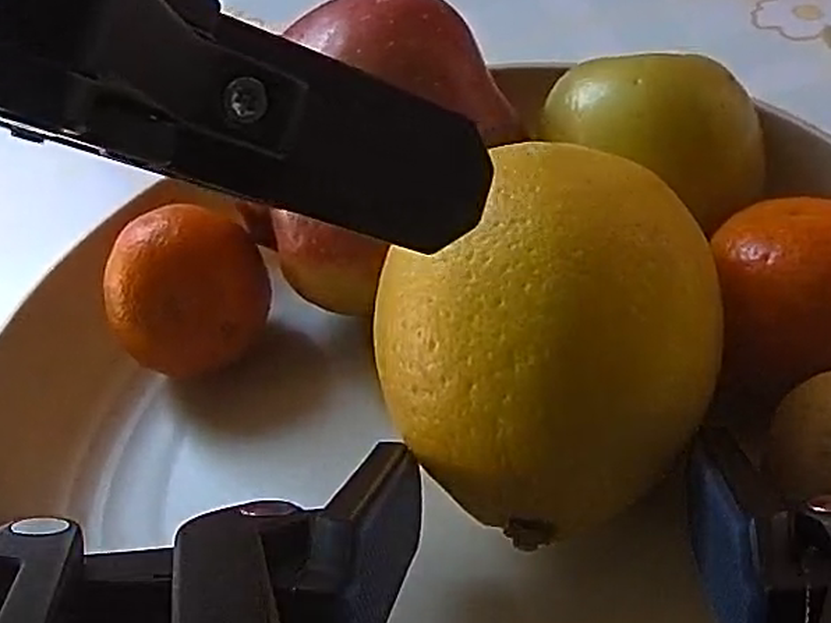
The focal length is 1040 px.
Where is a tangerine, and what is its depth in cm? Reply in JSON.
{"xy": [184, 271], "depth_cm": 19.8}
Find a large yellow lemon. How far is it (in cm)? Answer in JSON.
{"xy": [548, 358], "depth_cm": 14.2}
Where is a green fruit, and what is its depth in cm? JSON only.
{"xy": [672, 113], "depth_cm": 19.0}
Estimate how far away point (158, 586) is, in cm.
8.6
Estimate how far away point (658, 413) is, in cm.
14.7
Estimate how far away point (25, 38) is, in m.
0.07
